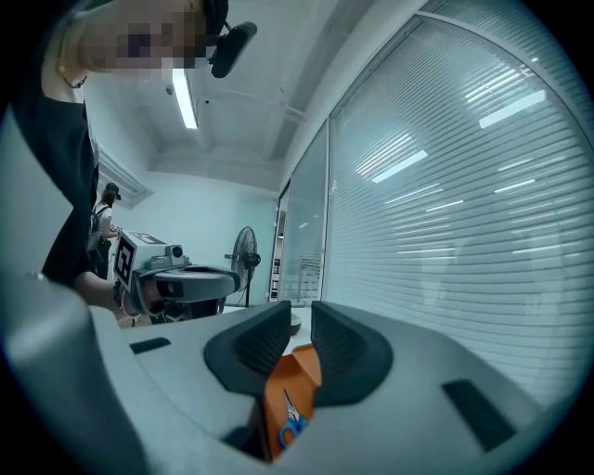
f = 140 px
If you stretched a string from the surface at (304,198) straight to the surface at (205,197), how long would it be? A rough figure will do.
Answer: 2.1 meters
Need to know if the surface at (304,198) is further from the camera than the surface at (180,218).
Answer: No
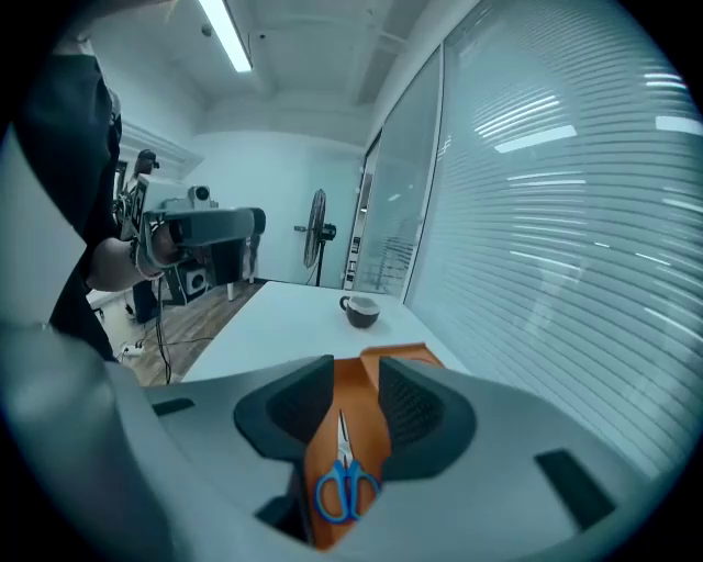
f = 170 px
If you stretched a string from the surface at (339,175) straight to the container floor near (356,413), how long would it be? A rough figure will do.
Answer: 2.5 meters
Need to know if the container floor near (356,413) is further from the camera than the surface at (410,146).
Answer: No
